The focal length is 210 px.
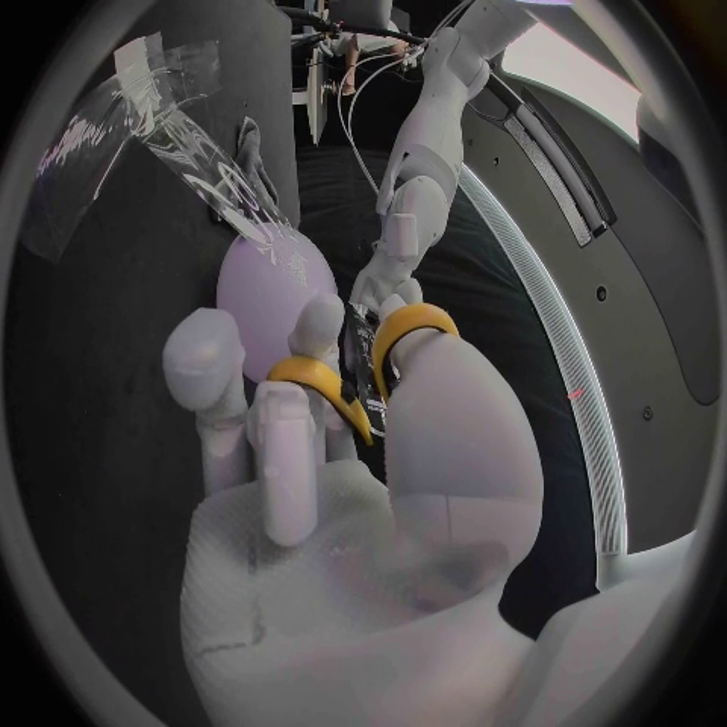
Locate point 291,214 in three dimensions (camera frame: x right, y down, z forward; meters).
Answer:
(-0.218, -0.395, 0.587)

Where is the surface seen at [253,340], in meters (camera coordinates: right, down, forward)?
(-0.106, -0.019, 0.192)

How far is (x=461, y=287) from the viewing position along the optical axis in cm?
117.1

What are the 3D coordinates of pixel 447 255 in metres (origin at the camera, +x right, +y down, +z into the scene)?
(0.626, -0.603, 1.268)

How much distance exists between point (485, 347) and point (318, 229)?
3.811 ft

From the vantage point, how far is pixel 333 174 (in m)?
1.557

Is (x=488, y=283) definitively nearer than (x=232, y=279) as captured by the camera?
No

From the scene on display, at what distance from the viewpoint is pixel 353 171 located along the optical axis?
1.626 m

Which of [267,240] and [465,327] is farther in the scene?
[465,327]

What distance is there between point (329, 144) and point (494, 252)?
7.030 feet

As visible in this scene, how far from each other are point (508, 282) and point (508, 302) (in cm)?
20.1

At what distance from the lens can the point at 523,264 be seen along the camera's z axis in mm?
1268

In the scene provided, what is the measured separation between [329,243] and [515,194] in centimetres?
161.6

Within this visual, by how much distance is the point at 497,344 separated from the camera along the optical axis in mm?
1048

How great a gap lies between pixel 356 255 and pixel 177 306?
3.574 ft

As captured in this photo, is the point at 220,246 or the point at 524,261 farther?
the point at 524,261

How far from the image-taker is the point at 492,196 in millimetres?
1437

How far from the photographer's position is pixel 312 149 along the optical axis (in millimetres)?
1850

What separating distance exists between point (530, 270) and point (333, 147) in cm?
232.1

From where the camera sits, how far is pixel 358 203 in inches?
54.06

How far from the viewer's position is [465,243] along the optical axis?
54.16 inches
